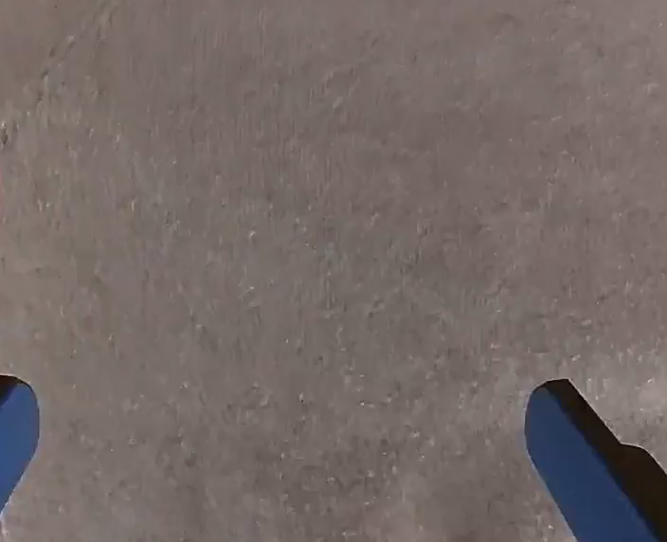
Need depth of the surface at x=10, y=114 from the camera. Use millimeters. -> 183 mm
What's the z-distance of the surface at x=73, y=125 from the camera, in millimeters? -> 184 mm
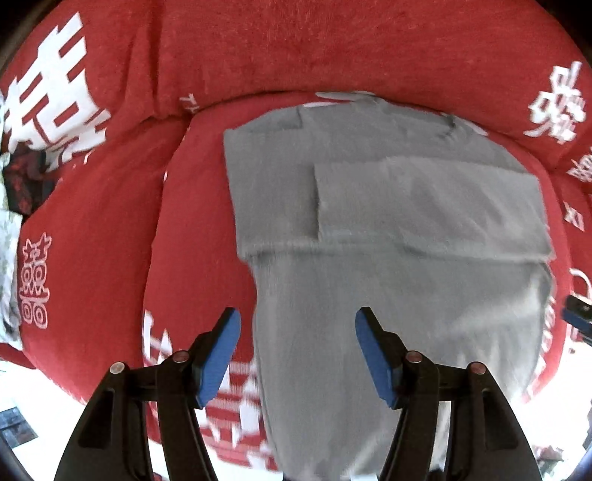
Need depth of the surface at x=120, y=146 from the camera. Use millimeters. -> 271 mm
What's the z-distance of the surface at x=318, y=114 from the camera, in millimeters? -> 255 mm
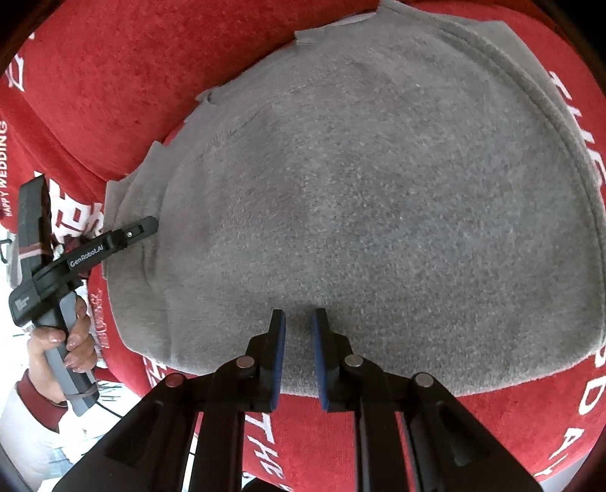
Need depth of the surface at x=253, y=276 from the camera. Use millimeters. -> 154 mm
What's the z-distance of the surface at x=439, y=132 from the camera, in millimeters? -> 112 mm
